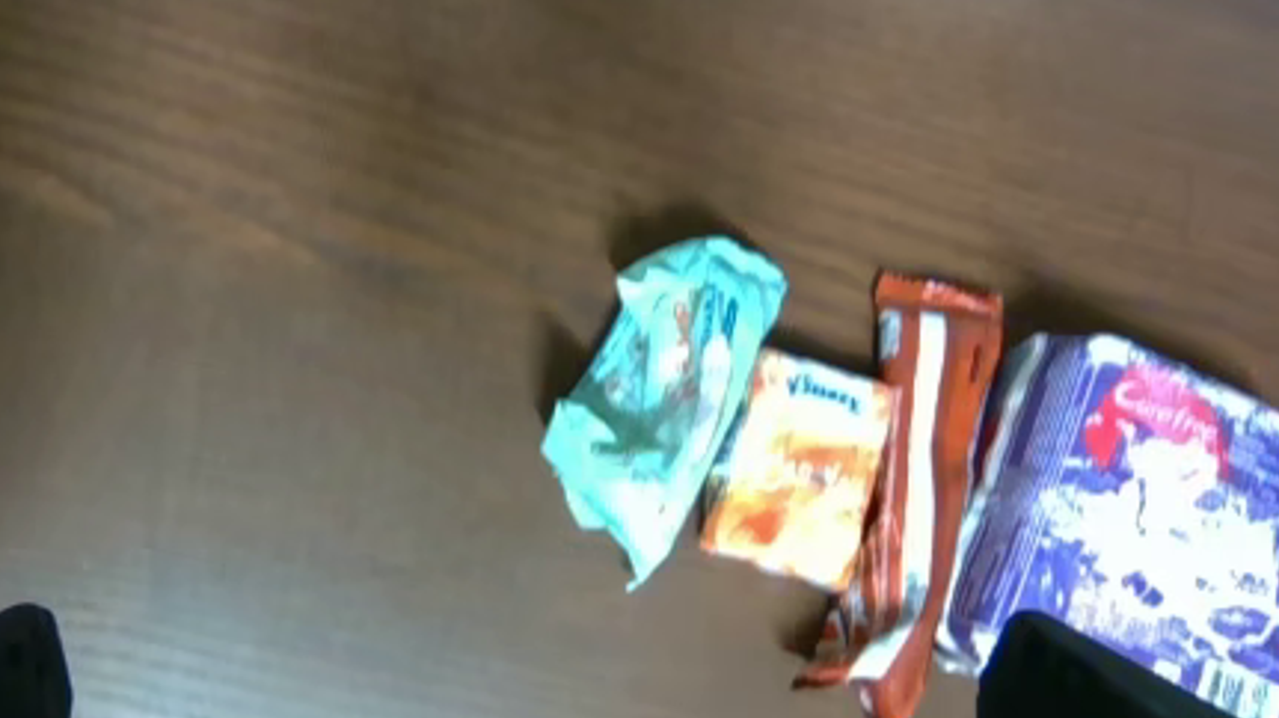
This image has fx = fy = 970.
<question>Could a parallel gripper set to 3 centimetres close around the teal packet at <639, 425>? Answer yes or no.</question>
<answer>no</answer>
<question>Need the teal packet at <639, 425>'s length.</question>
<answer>Roughly 11 centimetres at its longest.</answer>
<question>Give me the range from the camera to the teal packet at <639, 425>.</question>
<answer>32 centimetres, roughly.</answer>
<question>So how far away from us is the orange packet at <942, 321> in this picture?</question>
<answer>Maybe 36 centimetres.</answer>
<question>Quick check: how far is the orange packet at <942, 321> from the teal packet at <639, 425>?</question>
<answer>It's about 13 centimetres.</answer>
